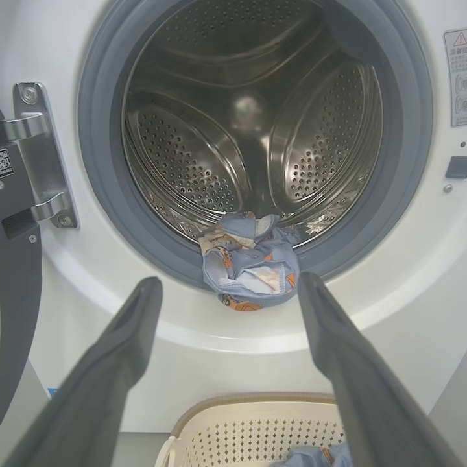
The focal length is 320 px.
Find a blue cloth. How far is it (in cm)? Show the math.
Location: (251, 263)
Endpoints: (202, 267), (296, 255)
Size in the image = √((296 − 202)² + (267 − 255)²) = 95 px
True size ≈ 11.7 cm
Depth = focal length × true size ÷ size in the image = 320 × 11.7 ÷ 95 = 39.4 cm
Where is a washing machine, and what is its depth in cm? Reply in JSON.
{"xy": [55, 130], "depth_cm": 29.1}
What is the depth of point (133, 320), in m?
0.08
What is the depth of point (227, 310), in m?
0.41
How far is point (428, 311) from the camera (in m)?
0.38
